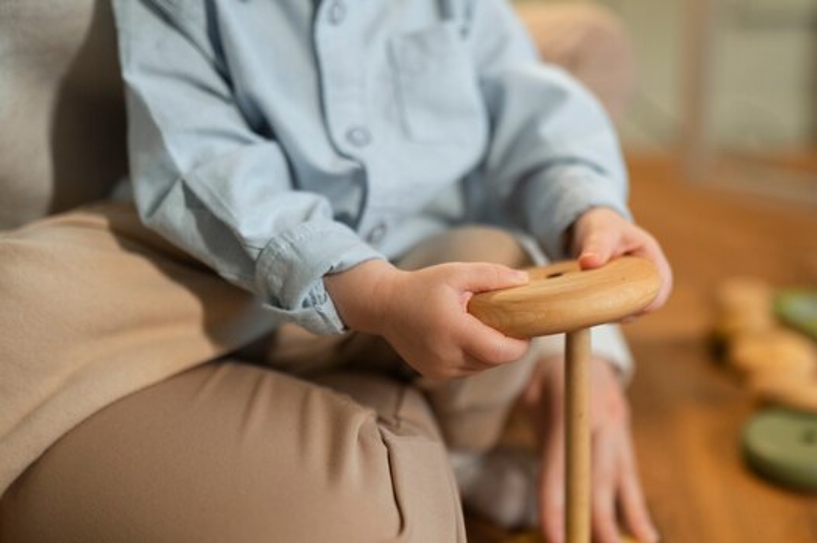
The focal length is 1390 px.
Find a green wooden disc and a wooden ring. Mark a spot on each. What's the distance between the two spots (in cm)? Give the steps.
Green wooden disc: pixel (808, 450), depth ≈ 87.0 cm
Wooden ring: pixel (569, 298), depth ≈ 63.3 cm
Offset across the image ≈ 18.7 cm
Depth offset = 87.0 - 63.3 = 23.7 cm
Distance = sqrt(offset across the image^2 + depth offset^2) = sqrt(18.7^2 + 23.7^2) = 30.2 cm
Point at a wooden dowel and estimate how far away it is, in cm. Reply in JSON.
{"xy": [577, 458], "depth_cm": 70.5}
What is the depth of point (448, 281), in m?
0.665
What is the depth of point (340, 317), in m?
0.714
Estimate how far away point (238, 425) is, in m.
0.700
